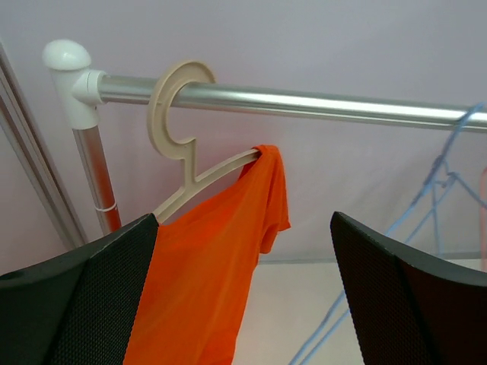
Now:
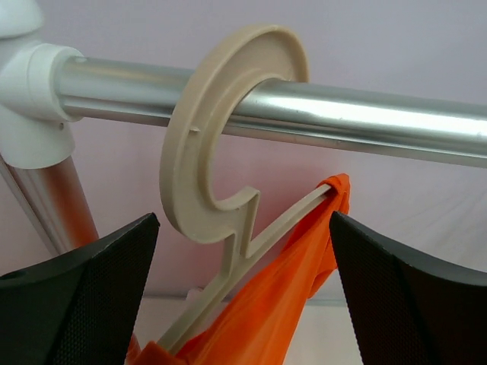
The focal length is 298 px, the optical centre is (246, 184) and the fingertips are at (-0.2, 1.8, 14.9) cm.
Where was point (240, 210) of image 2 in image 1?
[187, 148]
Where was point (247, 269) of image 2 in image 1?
[198, 191]
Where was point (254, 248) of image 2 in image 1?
[201, 179]
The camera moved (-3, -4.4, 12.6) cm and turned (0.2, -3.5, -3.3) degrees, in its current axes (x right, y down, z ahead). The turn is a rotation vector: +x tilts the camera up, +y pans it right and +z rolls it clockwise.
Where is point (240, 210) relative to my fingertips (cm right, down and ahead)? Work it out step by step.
Match in image 1: (187, 148)
Lens distortion: small
Corrected for the turn = (187, 148) rotated by (-0.2, 3.5, 3.3) degrees = (208, 147)
Shift in y = 147 - 210 = -63 px
Pixels from centre = 147 - 184 = -37 px
Depth = (focal length * move down - pixels from centre * move ahead) / shift = (298 * (-4.4) - (-37) * 12.6) / (-63) = (-1311.2 - (-466.2)) / (-63) = -845 / (-63) = 13.4 cm
Right of the camera = (x - centre x) * depth / focal length = (240 - 246) * 13.4 / 298 = -0.3 cm
Down from the camera = (y - centre y) * depth / focal length = (210 - 184) * 13.4 / 298 = 1.2 cm
Offset = (right, down, depth) - fingertips = (-0.3, 1.2, 13.4) - (-0.2, 1.8, 14.9) = (-0.1, -0.6, -1.5) cm
Between the fingers? maybe
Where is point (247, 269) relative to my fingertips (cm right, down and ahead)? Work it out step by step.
Match in image 1: (198, 191)
Lens distortion: small
Corrected for the turn = (198, 191) rotated by (-0.2, 3.5, 3.3) degrees = (216, 190)
Shift in y = 190 - 269 = -79 px
Pixels from centre = 190 - 184 = 6 px
Depth = (focal length * move down - pixels from centre * move ahead) / shift = (298 * (-4.4) - 6 * 12.6) / (-79) = (-1311.2 - 75.6) / (-79) = -1386.8 / (-79) = 17.6 cm
Right of the camera = (x - centre x) * depth / focal length = (247 - 246) * 17.6 / 298 = 0.1 cm
Down from the camera = (y - centre y) * depth / focal length = (269 - 184) * 17.6 / 298 = 5.0 cm
Offset = (right, down, depth) - fingertips = (0.1, 5.0, 17.6) - (-0.2, 1.8, 14.9) = (0.3, 3.2, 2.7) cm
Between the fingers? no
